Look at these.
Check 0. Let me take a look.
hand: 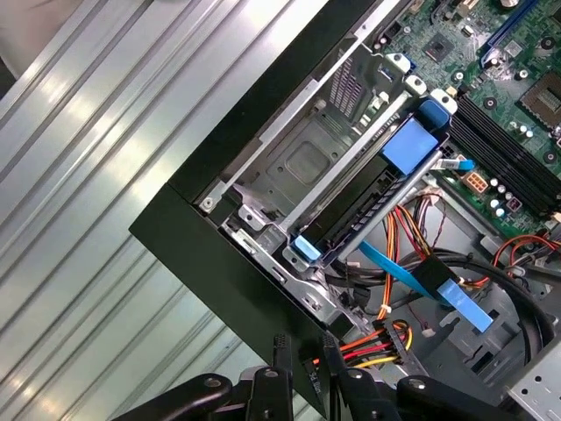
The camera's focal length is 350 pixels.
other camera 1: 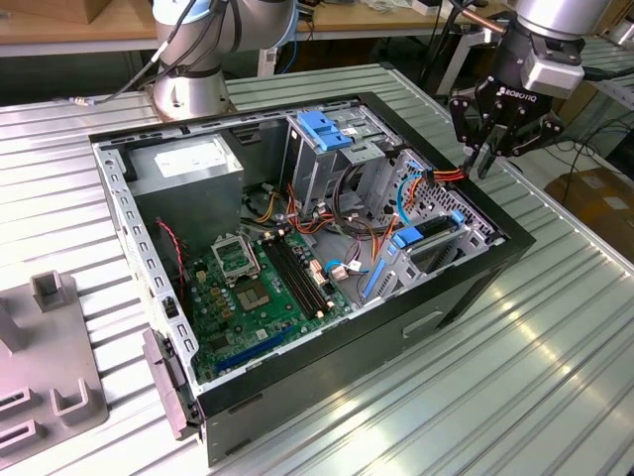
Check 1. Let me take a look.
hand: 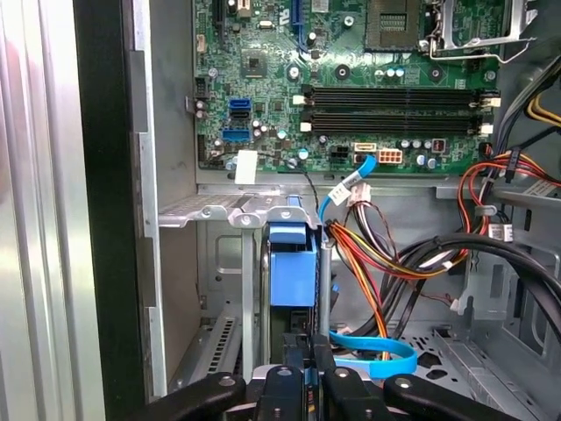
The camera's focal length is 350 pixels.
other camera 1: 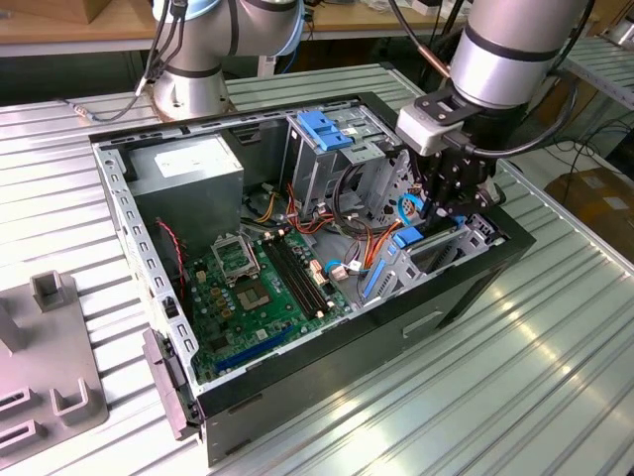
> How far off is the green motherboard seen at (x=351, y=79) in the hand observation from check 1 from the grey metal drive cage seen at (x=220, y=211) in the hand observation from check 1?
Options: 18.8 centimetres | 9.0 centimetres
18.8 centimetres
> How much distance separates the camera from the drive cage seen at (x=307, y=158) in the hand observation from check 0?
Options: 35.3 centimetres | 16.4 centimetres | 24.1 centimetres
35.3 centimetres
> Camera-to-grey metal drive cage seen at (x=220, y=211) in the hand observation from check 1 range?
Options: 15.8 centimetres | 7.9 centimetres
15.8 centimetres
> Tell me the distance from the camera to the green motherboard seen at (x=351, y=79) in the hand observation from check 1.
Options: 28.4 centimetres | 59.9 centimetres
28.4 centimetres
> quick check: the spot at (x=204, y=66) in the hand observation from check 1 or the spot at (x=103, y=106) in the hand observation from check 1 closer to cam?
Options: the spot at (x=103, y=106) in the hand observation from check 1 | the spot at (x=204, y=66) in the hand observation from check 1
the spot at (x=103, y=106) in the hand observation from check 1
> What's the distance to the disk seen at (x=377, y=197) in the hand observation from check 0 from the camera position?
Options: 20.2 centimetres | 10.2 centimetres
20.2 centimetres
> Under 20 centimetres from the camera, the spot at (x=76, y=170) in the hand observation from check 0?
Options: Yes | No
No
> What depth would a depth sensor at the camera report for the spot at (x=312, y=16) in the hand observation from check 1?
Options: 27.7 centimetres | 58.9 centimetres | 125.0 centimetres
27.7 centimetres
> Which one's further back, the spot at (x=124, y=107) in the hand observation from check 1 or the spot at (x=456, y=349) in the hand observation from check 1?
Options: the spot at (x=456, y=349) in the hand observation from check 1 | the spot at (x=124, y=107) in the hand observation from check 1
the spot at (x=456, y=349) in the hand observation from check 1
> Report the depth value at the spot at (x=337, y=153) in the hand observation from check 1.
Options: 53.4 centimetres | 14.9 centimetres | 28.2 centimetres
28.2 centimetres
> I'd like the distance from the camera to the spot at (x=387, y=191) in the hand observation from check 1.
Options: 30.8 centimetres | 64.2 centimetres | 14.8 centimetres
30.8 centimetres
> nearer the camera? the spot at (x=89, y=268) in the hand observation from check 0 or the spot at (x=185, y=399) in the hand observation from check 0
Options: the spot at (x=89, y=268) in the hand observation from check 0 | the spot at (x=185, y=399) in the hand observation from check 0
the spot at (x=185, y=399) in the hand observation from check 0
